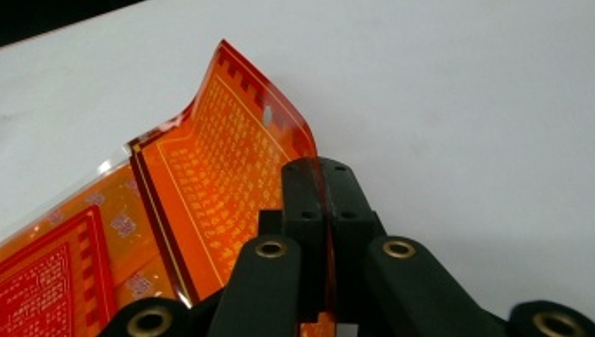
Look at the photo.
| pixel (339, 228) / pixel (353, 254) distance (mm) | 6 |
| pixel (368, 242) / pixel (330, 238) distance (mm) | 9 |
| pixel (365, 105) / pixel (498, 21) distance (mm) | 84 |
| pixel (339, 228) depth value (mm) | 78 |
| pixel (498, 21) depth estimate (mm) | 202 |
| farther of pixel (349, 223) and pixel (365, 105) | pixel (365, 105) |
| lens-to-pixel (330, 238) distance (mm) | 82 |
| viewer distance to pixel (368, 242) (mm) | 78 |
